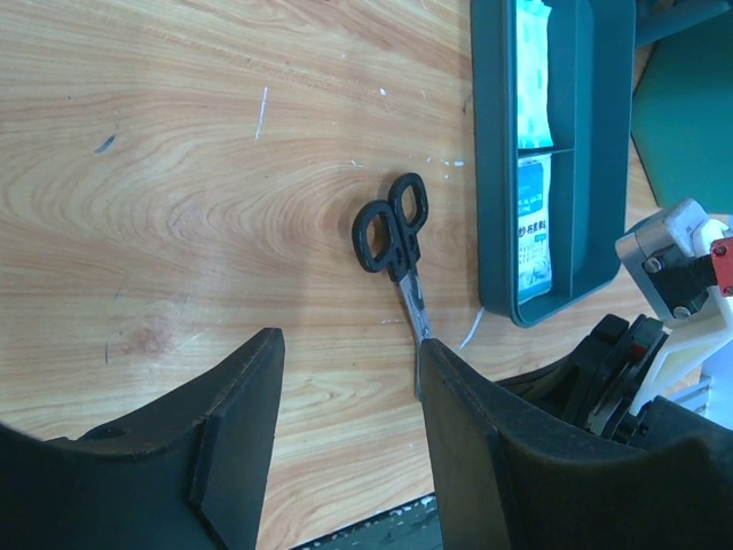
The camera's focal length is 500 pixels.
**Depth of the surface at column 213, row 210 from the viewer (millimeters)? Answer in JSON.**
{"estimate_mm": 199}

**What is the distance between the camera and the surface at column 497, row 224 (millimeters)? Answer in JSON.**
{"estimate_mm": 299}

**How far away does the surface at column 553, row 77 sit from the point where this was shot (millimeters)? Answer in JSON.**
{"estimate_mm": 329}

